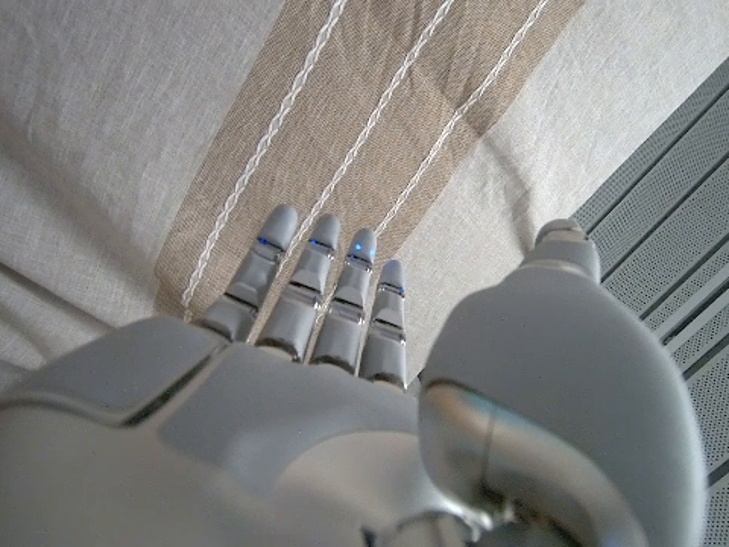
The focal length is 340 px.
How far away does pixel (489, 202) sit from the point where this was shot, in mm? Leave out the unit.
603

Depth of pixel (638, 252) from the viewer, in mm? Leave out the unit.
1164

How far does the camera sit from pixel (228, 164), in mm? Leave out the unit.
482

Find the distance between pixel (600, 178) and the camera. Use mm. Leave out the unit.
632

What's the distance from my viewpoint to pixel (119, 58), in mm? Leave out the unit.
408

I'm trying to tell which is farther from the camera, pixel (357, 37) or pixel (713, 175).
pixel (713, 175)

